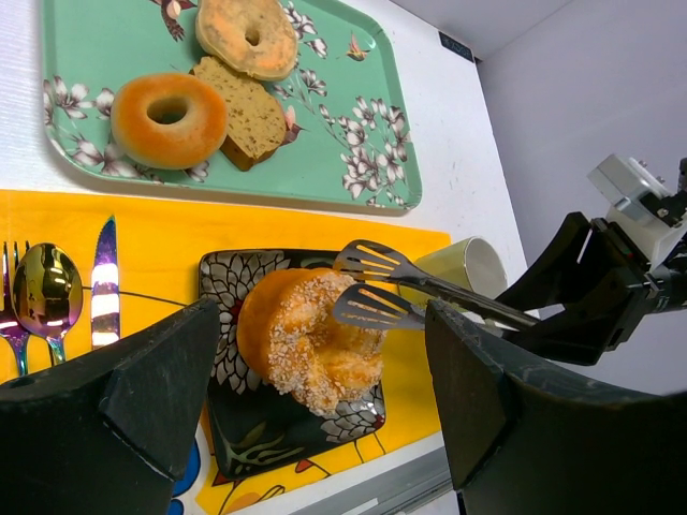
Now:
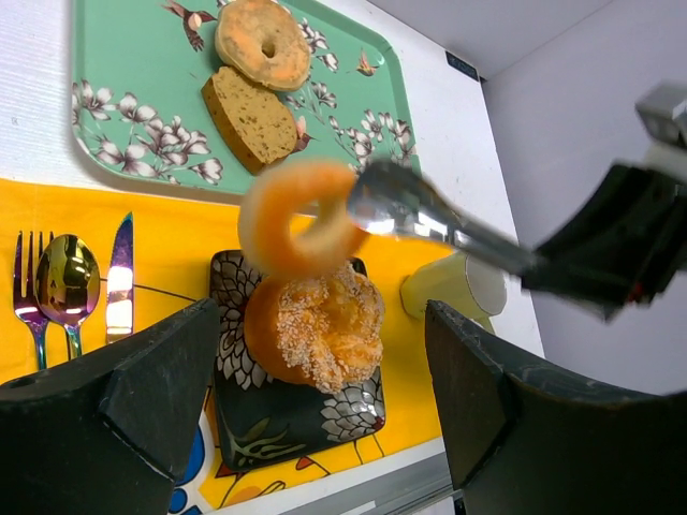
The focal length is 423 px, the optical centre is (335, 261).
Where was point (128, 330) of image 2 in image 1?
[115, 338]
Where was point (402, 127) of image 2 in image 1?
[395, 113]
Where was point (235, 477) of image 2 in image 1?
[233, 485]
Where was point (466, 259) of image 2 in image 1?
[465, 250]
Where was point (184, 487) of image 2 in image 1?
[180, 498]
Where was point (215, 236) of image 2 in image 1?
[202, 237]
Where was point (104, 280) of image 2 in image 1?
[87, 288]
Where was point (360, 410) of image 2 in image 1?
[359, 409]
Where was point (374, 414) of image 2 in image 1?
[374, 413]
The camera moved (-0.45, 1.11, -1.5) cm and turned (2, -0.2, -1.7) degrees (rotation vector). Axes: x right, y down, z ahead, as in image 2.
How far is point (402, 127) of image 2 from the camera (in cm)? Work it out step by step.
Same point in image 1: (395, 113)
Lens distortion: small
Without the rotation = (395, 113) rotated by (-2, 0.2, 1.7) degrees = (400, 131)
Shift in y = 131 - 127 = 4 px, too small to triangulate
Depth: about 65.0 cm
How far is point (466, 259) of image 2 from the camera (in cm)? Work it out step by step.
Same point in image 1: (465, 250)
Lens distortion: small
Without the rotation = (465, 250) rotated by (-2, 0.2, 1.7) degrees = (467, 269)
Shift in y = 269 - 259 = 10 px
Pixels from centre = 269 - 261 = 8 px
Depth = (focal length * move down - pixels from centre * move ahead) / shift = (423 * 1.11 - 8 * (-1.5)) / 10 = (469.53 - (-12)) / 10 = 481.53 / 10 = 48.2 cm
